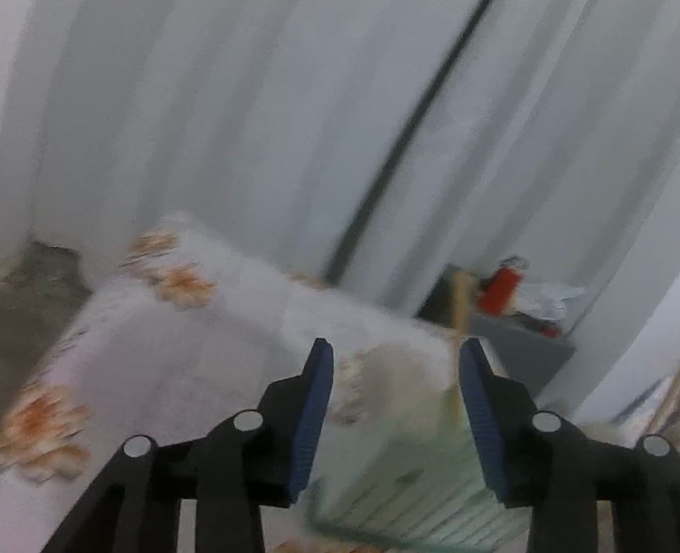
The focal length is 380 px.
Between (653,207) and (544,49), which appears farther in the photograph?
(653,207)

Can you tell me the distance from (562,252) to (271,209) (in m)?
1.048

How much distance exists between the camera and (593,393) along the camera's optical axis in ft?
3.644

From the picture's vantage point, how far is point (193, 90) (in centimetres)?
77.5

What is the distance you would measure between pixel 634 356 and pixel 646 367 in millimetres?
153

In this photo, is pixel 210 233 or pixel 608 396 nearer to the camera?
pixel 210 233

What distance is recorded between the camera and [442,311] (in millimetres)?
1116

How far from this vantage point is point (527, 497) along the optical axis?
0.064 meters

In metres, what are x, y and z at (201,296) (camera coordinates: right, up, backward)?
(-0.169, -0.025, -0.441)

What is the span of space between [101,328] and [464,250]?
1.131 metres

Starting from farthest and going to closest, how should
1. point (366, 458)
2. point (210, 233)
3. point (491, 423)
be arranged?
point (210, 233), point (366, 458), point (491, 423)

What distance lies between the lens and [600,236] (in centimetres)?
118.9

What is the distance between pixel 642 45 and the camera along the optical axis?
82.7 centimetres

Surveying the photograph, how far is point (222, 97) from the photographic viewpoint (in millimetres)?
793

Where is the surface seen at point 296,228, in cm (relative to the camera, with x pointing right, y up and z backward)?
(-11.1, 12.0, -95.0)

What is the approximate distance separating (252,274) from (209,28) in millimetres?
624

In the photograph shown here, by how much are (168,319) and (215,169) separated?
581 mm

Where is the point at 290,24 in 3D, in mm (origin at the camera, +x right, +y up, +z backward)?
(-134, 574, -730)

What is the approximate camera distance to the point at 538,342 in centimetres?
107.4

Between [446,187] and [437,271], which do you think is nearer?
[446,187]

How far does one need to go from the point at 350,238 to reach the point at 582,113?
0.894 metres

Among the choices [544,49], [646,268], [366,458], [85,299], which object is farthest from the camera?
[646,268]

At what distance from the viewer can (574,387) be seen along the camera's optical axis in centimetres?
118.9
